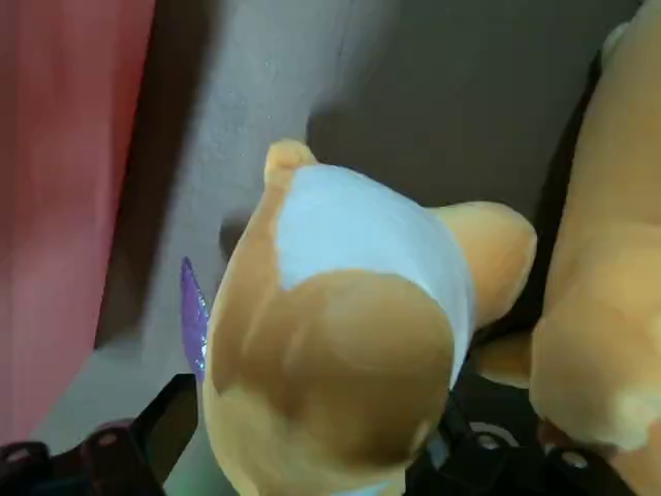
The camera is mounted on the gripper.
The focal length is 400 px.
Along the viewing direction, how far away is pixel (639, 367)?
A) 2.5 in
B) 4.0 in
B)
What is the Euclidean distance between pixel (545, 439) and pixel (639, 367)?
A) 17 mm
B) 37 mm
B)
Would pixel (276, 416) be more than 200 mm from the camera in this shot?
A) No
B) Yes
A)
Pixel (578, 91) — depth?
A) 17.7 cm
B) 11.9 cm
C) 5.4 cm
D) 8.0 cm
A)
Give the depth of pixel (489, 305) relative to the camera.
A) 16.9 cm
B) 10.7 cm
A)
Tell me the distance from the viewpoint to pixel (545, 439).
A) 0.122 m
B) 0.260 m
A)
